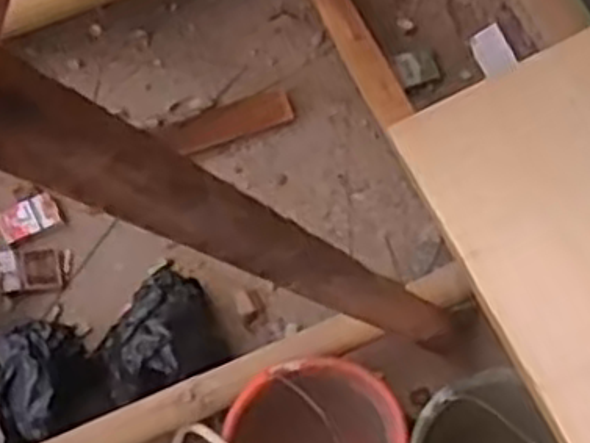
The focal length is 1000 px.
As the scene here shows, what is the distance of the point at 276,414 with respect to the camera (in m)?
1.280

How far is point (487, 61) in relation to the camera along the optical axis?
1.595 meters

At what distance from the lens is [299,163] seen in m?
1.582

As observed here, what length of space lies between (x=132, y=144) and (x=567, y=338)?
79.4 cm

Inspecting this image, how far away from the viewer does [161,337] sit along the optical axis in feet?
4.382

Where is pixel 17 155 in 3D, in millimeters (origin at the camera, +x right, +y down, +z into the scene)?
(-158, -37, 569)

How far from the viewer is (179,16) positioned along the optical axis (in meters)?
1.631

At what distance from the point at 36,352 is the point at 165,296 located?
7.94 inches

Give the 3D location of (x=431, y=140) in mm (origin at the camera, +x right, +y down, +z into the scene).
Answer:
(189, -111, 1408)

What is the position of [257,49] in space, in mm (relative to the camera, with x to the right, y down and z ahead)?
(-61, -273, 1621)

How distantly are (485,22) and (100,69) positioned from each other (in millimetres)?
617

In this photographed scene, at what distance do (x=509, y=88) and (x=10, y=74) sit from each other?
37.72 inches

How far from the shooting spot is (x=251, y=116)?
1.564m

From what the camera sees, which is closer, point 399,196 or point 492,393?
point 492,393

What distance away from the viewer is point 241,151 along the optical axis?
1587 millimetres

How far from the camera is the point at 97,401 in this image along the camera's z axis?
4.421 feet

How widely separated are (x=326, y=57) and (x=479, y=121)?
326 millimetres

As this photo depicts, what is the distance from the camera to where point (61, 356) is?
1.320 meters

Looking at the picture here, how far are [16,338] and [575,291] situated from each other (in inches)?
28.64
